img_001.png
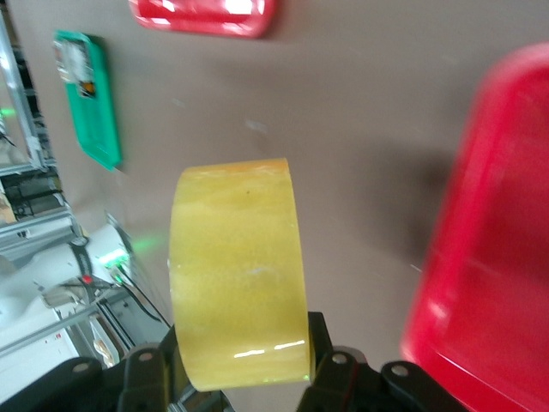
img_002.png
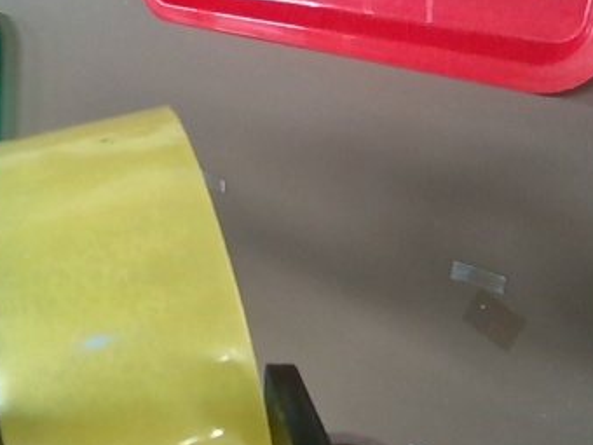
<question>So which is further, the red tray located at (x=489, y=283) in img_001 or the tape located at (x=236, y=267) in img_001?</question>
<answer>The red tray.</answer>
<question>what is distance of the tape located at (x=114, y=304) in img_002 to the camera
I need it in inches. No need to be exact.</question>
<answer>5 in.</answer>
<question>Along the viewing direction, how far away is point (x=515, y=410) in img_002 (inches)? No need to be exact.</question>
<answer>16 in.</answer>
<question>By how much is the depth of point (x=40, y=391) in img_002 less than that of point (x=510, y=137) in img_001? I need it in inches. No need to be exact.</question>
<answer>5 in.</answer>
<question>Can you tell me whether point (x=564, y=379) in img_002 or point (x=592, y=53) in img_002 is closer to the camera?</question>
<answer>Point (x=592, y=53) in img_002.</answer>
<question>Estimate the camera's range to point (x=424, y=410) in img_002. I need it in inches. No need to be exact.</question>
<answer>18 in.</answer>
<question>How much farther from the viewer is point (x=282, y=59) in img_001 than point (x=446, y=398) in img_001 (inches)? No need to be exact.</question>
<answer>12 in.</answer>
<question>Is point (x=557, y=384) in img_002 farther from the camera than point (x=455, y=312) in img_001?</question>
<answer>Yes.</answer>
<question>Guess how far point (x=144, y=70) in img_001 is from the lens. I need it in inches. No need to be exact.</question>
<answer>26 in.</answer>
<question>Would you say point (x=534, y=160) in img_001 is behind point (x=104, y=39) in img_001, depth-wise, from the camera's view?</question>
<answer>No.</answer>
